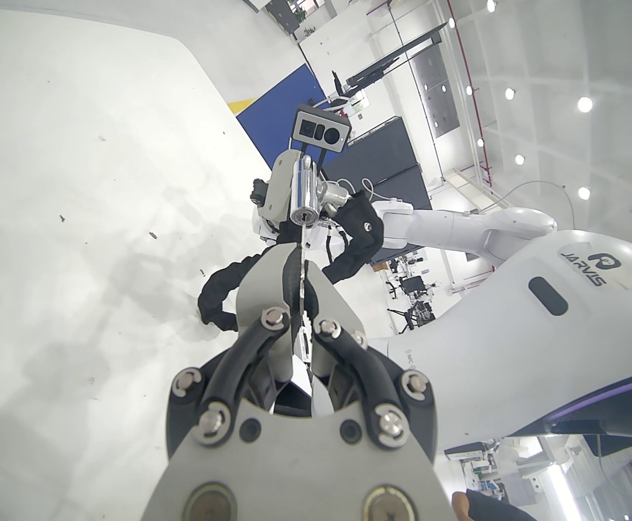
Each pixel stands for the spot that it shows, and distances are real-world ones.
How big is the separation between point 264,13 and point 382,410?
6.896 meters

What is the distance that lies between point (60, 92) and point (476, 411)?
69.8 cm

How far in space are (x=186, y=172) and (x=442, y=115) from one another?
6.980m

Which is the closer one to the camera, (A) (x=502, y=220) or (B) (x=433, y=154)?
(A) (x=502, y=220)

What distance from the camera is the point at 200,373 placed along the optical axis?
7.5cm

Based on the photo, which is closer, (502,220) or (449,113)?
(502,220)

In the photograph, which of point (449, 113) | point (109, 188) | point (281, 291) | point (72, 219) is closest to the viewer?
point (281, 291)

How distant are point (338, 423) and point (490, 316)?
41.9 cm

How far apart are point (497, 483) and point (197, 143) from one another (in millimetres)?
7028

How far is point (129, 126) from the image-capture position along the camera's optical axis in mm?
324

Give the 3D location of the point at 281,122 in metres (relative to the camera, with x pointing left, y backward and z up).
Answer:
(0.094, -1.076, 0.655)

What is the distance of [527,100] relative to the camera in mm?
3882

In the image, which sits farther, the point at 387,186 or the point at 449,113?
the point at 449,113

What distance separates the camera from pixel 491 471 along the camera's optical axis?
13.701 ft

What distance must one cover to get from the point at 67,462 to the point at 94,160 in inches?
11.68

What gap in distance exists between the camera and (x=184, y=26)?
1961 mm

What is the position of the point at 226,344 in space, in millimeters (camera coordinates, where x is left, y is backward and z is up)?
(106, -330, -112)

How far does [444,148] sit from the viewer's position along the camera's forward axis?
227.21 inches

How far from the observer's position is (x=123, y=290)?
238 mm

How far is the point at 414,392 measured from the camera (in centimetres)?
6.9

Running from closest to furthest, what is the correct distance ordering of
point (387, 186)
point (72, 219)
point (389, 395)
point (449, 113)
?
point (389, 395)
point (72, 219)
point (387, 186)
point (449, 113)

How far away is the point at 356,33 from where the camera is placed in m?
5.113

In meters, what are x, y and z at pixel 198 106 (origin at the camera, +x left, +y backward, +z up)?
(0.231, -0.511, 0.352)
